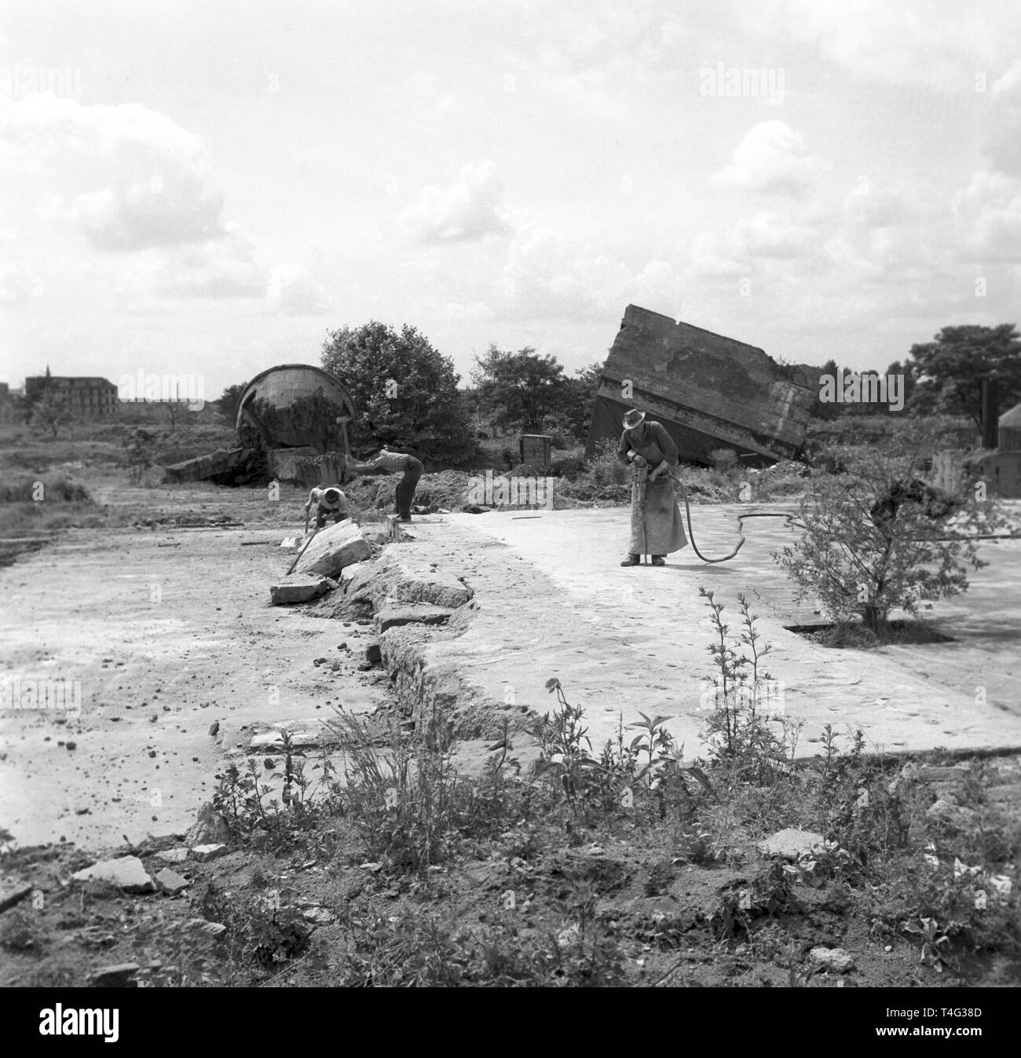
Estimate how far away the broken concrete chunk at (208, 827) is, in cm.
350.0
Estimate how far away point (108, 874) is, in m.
3.08
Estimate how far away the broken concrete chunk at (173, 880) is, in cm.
313.7
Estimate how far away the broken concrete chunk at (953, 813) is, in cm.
292.5
